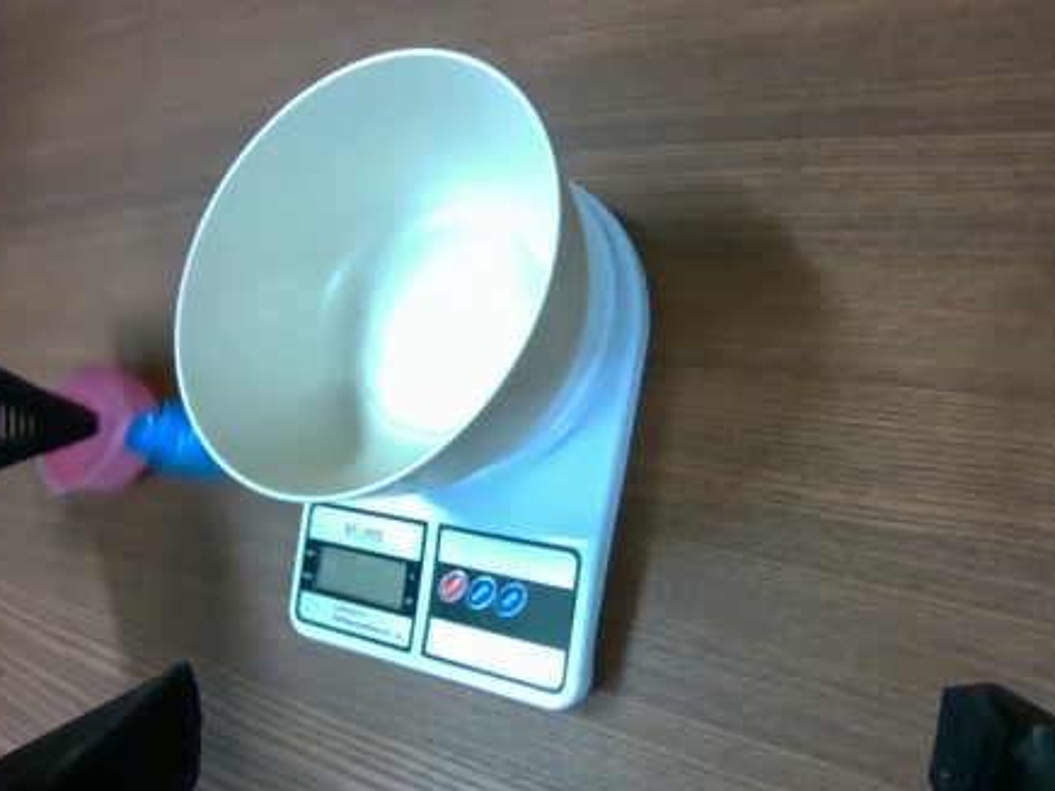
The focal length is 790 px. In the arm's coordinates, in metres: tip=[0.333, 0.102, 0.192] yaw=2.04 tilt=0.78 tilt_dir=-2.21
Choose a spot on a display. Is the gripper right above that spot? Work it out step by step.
Display: at (359, 576)
Where the gripper would land: (814, 665)
Gap right in the image ≈ -0.190 m
Gap up in the image ≈ 0.034 m
Image right, in the arm's axes = (cos(yaw), sin(yaw)) = (cos(2.04), sin(2.04)) = (-0.452, 0.892)
Image up, in the arm's axes = (-sin(yaw), cos(yaw)) = (-0.892, -0.452)
Move = gap right × image right + gap up × image up = -0.190 × (-0.452, 0.892) + 0.034 × (-0.892, -0.452) = (0.056, -0.185) m
Goal = tip + move = (0.333, 0.102) + (0.056, -0.185) = (0.389, -0.083) m
Distance to move = √(0.056² + (-0.185)²) = 0.193 m
Lined up (within 0.02 m)? 0.193 ≥ 0.02, so no
